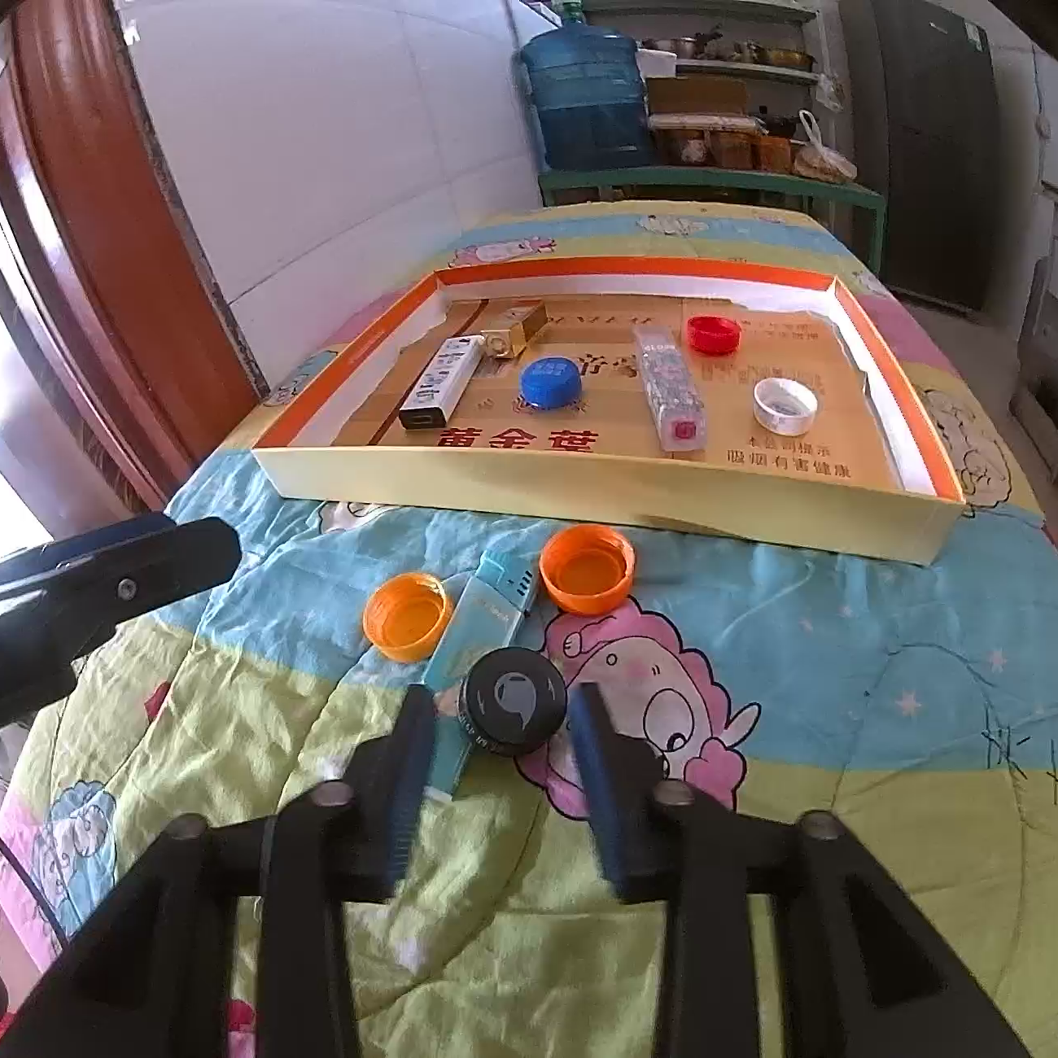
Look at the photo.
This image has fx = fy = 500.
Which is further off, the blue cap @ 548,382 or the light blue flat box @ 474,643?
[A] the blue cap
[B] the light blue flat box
A

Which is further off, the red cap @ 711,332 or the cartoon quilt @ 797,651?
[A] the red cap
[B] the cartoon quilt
A

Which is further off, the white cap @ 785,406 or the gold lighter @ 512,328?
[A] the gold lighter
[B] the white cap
A

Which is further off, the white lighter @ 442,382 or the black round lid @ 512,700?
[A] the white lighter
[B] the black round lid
A

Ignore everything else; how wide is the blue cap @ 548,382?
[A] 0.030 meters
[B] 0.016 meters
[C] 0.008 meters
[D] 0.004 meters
A

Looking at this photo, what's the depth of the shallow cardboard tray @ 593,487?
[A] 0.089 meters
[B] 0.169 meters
B

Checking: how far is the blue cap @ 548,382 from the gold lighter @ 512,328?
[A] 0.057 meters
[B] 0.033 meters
A

